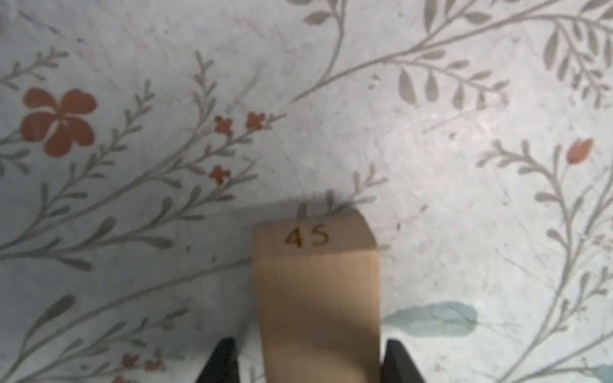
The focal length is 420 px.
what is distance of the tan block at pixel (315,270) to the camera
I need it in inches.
3

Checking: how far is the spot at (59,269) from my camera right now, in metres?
0.09

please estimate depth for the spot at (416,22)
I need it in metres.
0.08

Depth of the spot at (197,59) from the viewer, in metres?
0.08

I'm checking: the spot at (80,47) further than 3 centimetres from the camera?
yes

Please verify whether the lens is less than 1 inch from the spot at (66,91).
no

